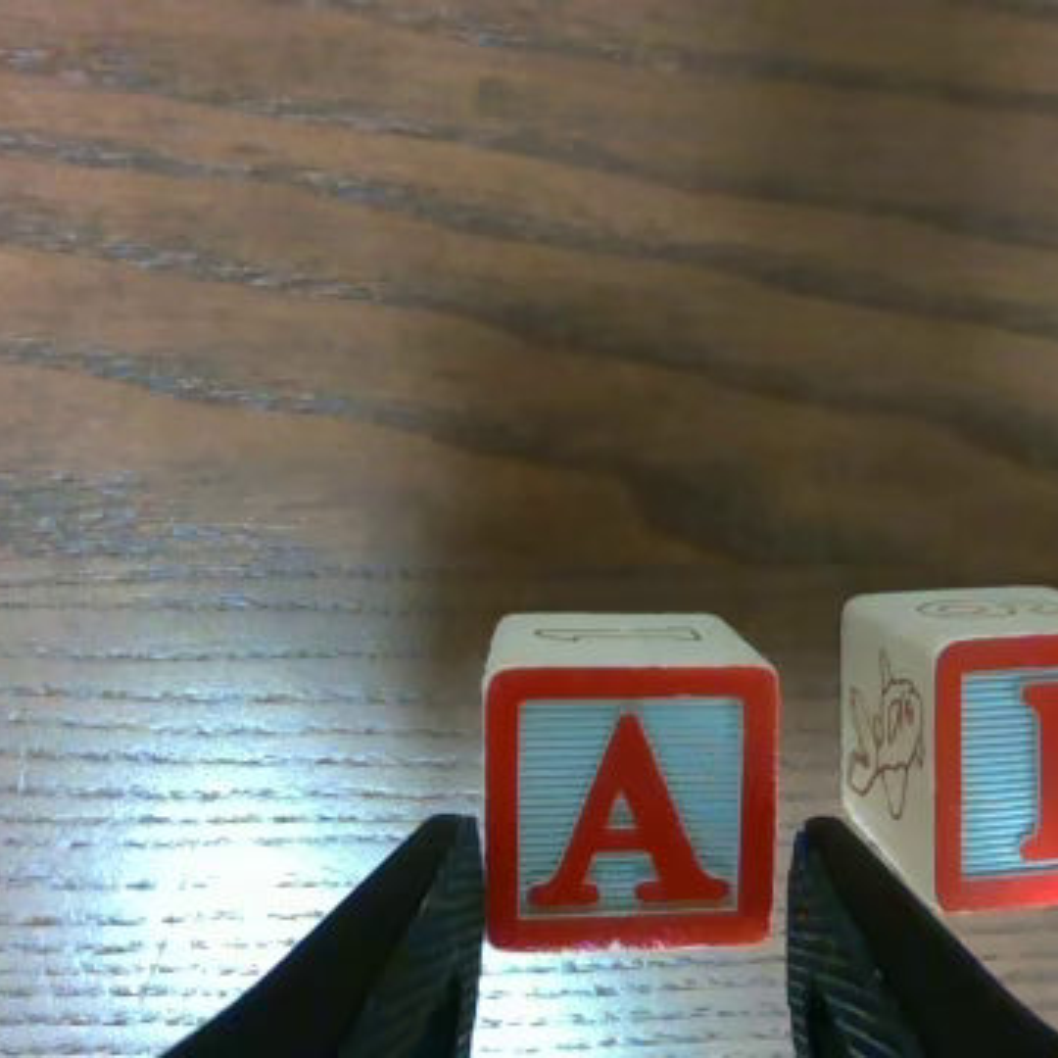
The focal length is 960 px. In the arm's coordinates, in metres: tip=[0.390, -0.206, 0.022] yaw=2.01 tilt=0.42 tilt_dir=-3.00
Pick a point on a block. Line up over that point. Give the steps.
Block: at (630, 695)
Going straight down, the gripper lands at: (619, 866)
Error right in the image ≈ 0.001 m
Error up in the image ≈ 0.018 m
Image right, in the arm's axes = (cos(yaw), sin(yaw)) = (cos(2.01), sin(2.01)) = (-0.425, 0.905)
Image up, in the arm's axes = (-sin(yaw), cos(yaw)) = (-0.905, -0.425)
Move = error right · image right + error up · image up = 0.001 · (-0.425, 0.905) + 0.018 · (-0.905, -0.425) = (-0.017, -0.007) m
Goal = tip + move = (0.390, -0.206) + (-0.017, -0.007) = (0.373, -0.213) m
Distance to move = √((-0.017)² + (-0.007)²) = 0.018 m
Lined up to begin with (within 0.02 m)? 0.018 < 0.02, so yes
